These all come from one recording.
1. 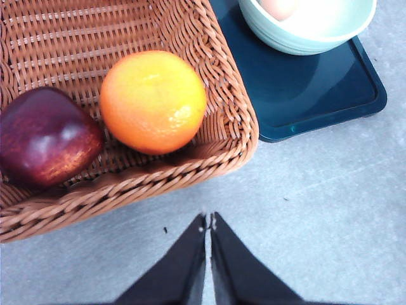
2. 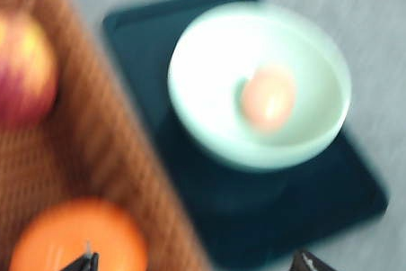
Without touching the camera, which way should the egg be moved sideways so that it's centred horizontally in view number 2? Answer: Left
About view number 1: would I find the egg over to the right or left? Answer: Right
